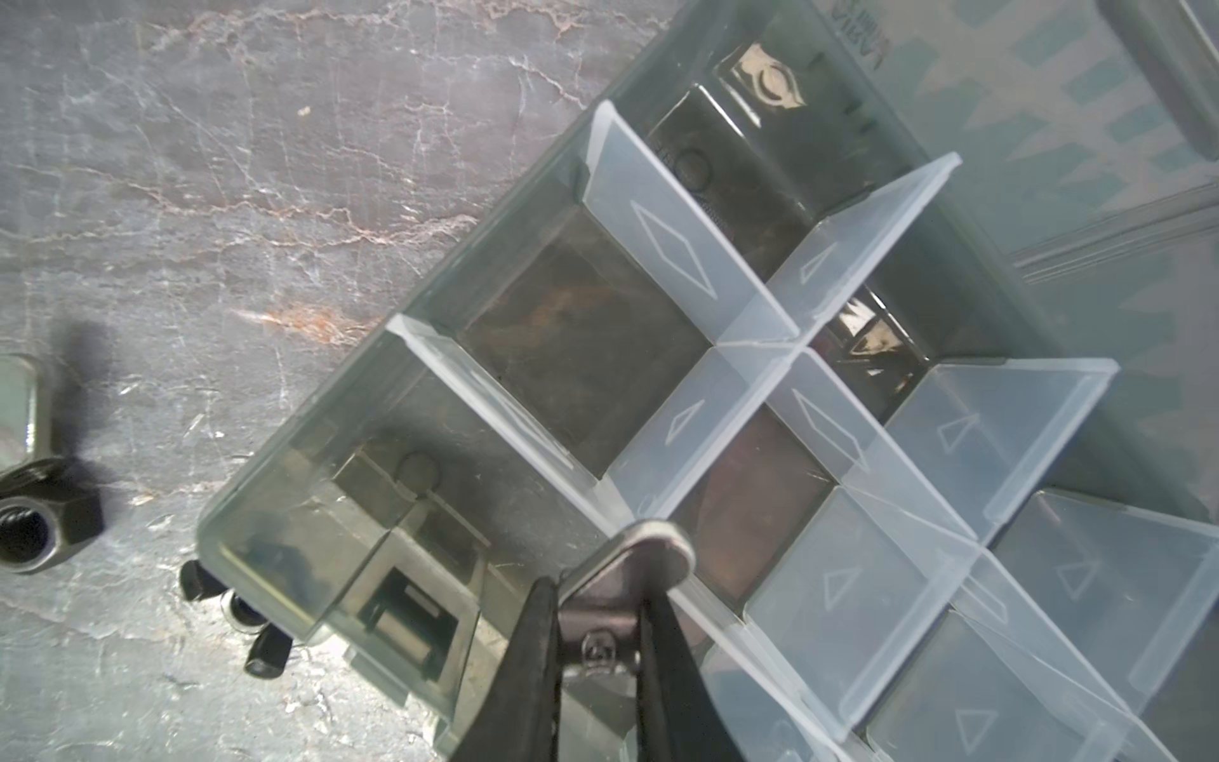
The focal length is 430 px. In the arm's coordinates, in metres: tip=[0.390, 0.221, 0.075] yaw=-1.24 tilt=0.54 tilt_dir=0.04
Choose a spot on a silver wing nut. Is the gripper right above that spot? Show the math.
Silver wing nut: pixel (632, 554)
Going straight down, the gripper lands at: (602, 612)
Offset right in the picture ~ 0.003 m
Offset up in the picture ~ 0.017 m
Picture right, in the arm's axes = (cos(yaw), sin(yaw)) = (cos(-1.24), sin(-1.24)) = (0.325, -0.946)
Picture up, in the arm's axes = (-sin(yaw), cos(yaw)) = (0.946, 0.325)
Move = offset right * picture right + offset up * picture up = 0.003 * (0.325, -0.946) + 0.017 * (0.946, 0.325) = (0.017, 0.003) m
Target = tip + move = (0.390, 0.221) + (0.017, 0.003) = (0.407, 0.224) m
Distance to move = sqrt(0.017**2 + 0.003**2) = 0.017 m
Lined up (within 0.02 m)? 0.017 < 0.02, so yes
